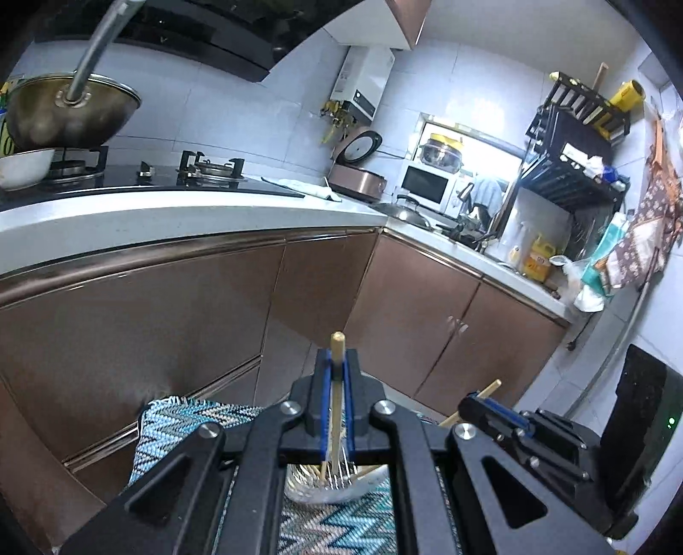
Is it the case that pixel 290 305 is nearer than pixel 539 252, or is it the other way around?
pixel 290 305

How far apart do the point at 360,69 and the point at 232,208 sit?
123.6cm

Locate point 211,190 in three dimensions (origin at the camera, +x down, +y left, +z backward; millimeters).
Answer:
(-171, 221, -398)

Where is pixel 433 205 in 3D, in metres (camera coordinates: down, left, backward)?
(-0.474, -0.543, -1.385)

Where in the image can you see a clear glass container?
(316, 487)

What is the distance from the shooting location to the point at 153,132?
0.555 meters

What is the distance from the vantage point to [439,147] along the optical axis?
50.79 inches

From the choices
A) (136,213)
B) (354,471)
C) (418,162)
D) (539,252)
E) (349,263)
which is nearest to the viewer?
(136,213)

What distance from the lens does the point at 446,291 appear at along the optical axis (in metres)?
0.970

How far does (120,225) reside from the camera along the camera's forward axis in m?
0.208

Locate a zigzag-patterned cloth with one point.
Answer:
[342, 530]

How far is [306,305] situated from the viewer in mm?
751

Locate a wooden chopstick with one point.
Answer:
(337,384)

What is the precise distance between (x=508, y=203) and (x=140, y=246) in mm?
1551

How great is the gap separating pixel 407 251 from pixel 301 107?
84.9cm

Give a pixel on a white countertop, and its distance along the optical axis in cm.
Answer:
(171, 218), 26.9 cm

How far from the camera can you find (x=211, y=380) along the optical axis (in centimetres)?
49.9

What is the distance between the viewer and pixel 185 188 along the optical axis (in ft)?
1.135

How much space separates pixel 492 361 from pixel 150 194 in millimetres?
1192

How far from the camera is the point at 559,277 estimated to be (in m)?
0.999

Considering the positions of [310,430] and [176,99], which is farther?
[176,99]
